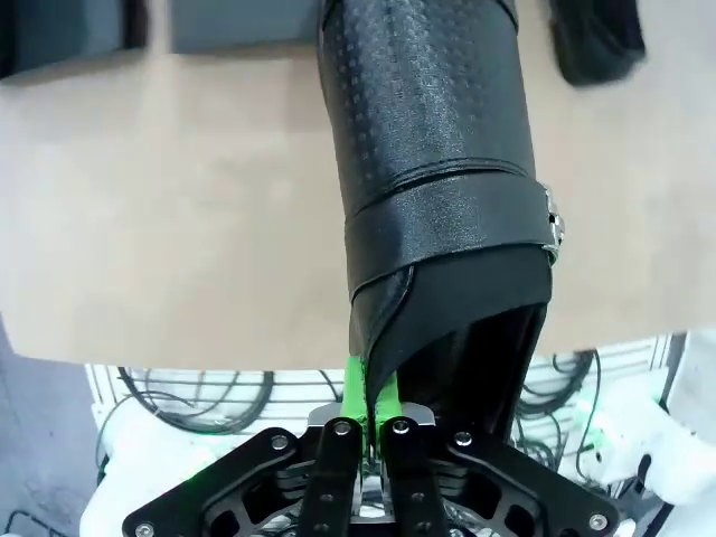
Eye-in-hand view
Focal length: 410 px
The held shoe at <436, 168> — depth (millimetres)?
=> 108 mm.
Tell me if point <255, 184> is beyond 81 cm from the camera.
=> No.
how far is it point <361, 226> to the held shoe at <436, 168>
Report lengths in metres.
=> 0.028 m.
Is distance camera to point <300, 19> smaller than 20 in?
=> Yes.
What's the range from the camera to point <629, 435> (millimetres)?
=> 525 mm.
